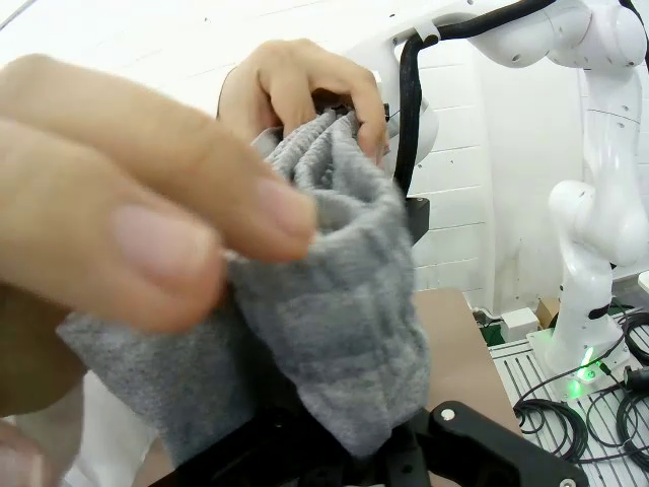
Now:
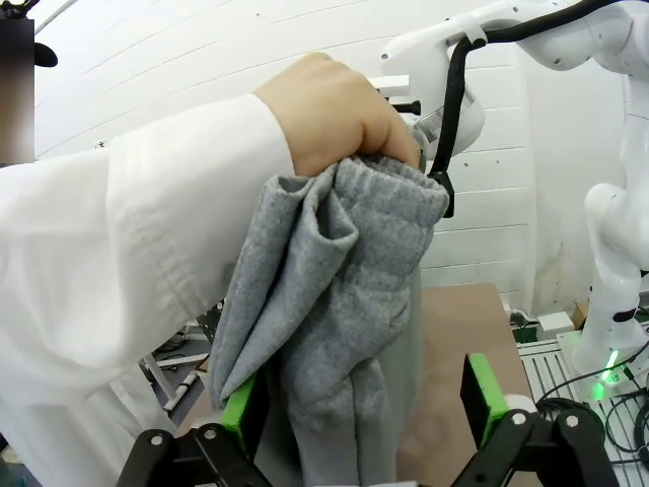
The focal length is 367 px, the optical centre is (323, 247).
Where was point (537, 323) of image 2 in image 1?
[501, 320]
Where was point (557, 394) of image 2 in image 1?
[533, 395]
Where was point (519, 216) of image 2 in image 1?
[476, 215]
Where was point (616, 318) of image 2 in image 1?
[590, 315]
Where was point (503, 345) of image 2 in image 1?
[476, 352]
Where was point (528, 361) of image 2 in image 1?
[500, 364]
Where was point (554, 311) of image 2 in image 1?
[517, 308]
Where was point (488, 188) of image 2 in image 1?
[443, 188]
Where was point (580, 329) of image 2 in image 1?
[551, 327]
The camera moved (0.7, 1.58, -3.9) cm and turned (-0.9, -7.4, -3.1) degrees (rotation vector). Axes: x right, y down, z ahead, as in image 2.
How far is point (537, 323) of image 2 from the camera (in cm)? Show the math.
Same point in image 1: (501, 320)
Lens distortion: too large to triangulate
Depth by eye: about 141.0 cm
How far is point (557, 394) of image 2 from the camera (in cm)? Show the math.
Same point in image 1: (533, 395)
Lens distortion: too large to triangulate
Depth by eye: about 59.9 cm
